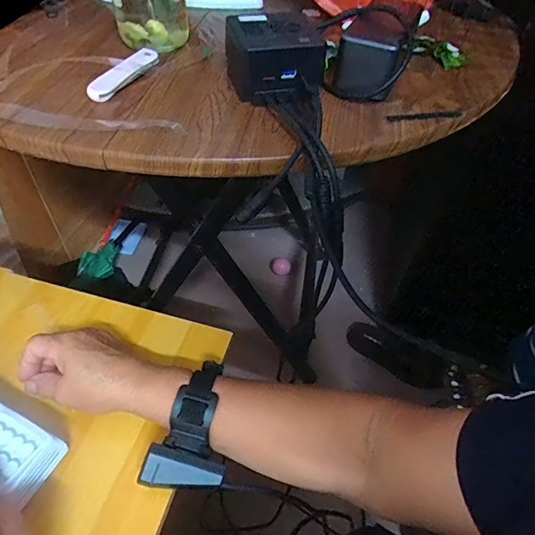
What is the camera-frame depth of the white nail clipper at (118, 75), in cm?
37.0
